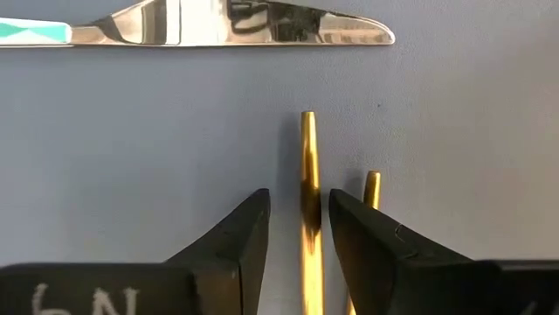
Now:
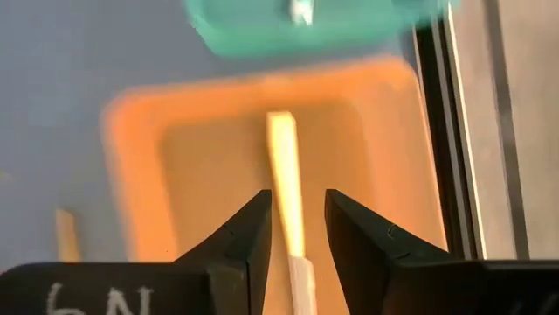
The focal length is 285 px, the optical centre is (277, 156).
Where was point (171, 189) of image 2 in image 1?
out of view
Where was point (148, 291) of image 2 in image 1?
on the gripper
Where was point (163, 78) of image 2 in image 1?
out of view
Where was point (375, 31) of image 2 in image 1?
out of view
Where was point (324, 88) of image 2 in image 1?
out of view
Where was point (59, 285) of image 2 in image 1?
on the gripper
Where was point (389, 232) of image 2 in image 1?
on the gripper
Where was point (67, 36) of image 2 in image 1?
out of view
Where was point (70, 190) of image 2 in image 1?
[503, 67]
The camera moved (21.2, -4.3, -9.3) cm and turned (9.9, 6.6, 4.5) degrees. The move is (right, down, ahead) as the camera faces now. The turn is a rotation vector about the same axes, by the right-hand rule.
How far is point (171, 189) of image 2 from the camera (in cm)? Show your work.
In image 1: out of view, so can't triangulate
Estimated depth ≈ 21.4 cm
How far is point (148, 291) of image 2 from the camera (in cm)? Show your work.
In image 1: it moves with the camera, so can't triangulate
Estimated depth ≈ 3.4 cm
